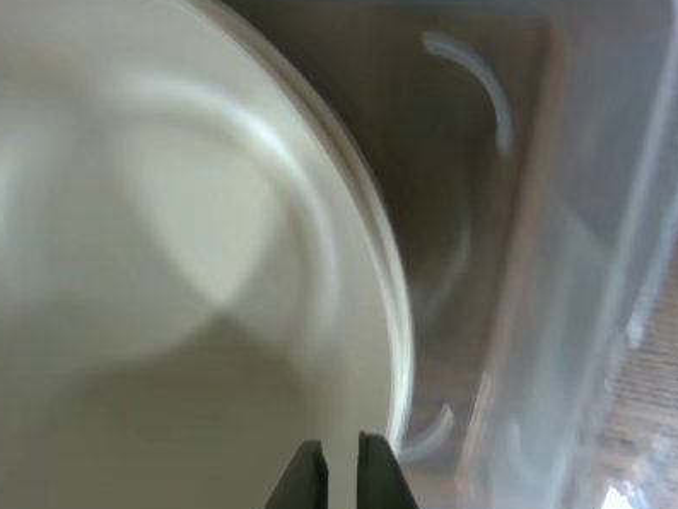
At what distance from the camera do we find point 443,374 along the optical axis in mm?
193

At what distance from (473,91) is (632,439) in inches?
4.89

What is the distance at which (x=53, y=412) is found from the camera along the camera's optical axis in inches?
7.27

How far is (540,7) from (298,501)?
141mm

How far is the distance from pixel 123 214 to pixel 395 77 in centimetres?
10.0

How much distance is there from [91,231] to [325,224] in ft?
0.271

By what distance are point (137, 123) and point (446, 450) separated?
0.155 meters

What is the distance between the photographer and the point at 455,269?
0.180m

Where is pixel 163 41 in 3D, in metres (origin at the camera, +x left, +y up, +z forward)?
(0.051, 0.061, 0.159)

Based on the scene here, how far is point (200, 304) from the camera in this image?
0.631 ft

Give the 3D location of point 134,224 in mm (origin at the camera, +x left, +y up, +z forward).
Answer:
(70, 10, 187)

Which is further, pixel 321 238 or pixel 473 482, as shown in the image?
pixel 473 482

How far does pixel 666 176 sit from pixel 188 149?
0.462 ft

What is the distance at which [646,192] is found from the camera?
0.520 feet

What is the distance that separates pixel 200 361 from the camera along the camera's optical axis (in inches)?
7.63

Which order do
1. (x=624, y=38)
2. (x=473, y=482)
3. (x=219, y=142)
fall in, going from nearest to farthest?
(x=624, y=38) → (x=219, y=142) → (x=473, y=482)

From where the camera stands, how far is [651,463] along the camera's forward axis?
18.3 centimetres

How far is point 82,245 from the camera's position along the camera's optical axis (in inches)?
7.48

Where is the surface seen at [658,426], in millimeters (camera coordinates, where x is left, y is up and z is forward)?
(-103, -55, 178)

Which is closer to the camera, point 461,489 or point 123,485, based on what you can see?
point 123,485

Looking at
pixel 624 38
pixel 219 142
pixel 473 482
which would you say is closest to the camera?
pixel 624 38

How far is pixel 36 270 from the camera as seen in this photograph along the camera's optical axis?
0.189 metres
